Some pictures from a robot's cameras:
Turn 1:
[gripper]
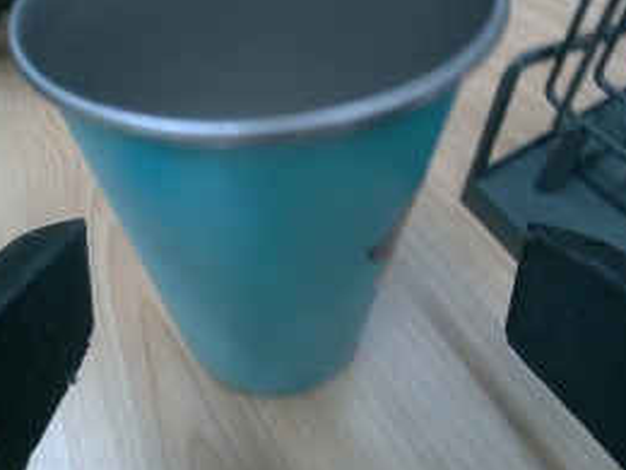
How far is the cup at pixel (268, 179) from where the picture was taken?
~3.2 inches
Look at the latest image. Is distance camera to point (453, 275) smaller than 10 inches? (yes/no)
yes
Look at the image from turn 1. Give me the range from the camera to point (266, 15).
~5.6 inches
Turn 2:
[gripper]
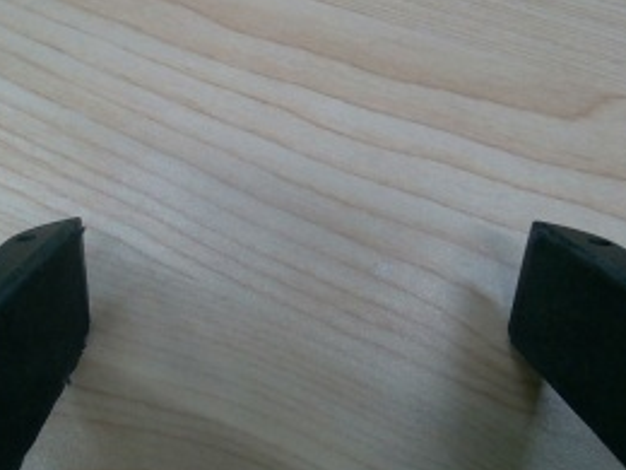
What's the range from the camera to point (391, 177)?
~4.7 inches
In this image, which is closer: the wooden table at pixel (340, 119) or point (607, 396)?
point (607, 396)
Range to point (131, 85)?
~4.9 inches
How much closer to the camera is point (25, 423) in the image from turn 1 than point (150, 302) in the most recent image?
1.3 inches
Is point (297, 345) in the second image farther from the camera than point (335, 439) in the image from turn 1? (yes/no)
no
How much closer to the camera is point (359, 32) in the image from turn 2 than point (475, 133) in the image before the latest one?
4.0 inches
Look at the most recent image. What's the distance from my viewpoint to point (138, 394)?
~3.7 inches
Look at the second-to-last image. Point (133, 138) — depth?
~3.0 inches
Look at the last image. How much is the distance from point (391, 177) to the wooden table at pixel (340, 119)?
~0.8 inches
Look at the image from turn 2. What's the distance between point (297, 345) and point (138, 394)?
~1.2 inches
